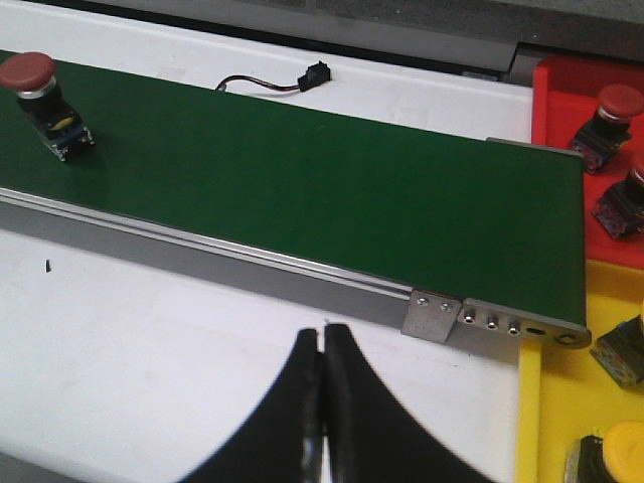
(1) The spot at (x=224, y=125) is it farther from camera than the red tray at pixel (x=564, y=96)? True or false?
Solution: False
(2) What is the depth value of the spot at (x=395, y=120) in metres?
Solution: 0.522 metres
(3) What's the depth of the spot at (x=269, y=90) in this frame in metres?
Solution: 0.552 metres
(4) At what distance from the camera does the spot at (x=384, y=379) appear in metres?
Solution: 0.366 metres
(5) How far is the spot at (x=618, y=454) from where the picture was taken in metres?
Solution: 0.265 metres
